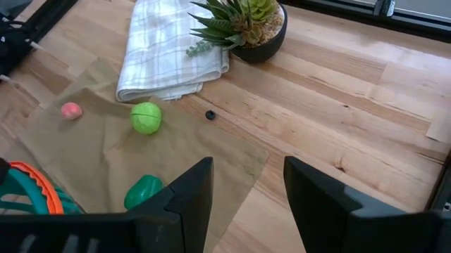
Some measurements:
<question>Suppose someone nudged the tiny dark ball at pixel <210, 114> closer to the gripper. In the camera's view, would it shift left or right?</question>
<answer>right</answer>
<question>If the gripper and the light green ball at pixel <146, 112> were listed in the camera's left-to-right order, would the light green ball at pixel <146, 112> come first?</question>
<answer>yes</answer>
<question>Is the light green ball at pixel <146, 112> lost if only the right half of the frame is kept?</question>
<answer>yes</answer>
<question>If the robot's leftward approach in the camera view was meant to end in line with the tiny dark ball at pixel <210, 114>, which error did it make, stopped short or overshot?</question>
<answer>stopped short</answer>
